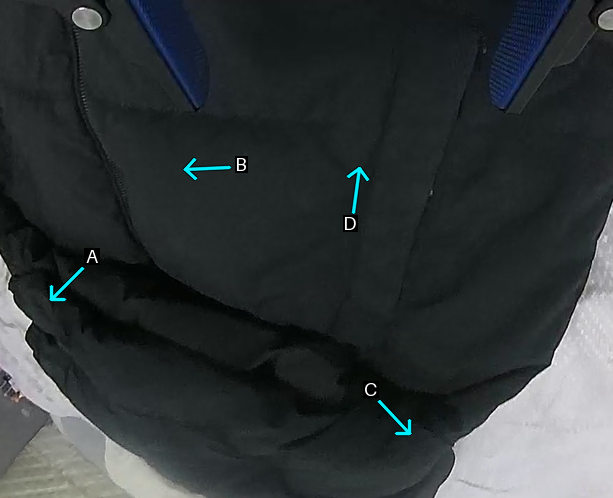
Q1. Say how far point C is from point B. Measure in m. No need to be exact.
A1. About 0.20 m.

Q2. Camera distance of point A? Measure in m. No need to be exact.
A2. About 0.35 m.

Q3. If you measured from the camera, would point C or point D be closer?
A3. Point D.

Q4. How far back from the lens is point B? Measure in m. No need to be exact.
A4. About 0.22 m.

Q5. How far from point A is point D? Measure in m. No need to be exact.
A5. About 0.32 m.

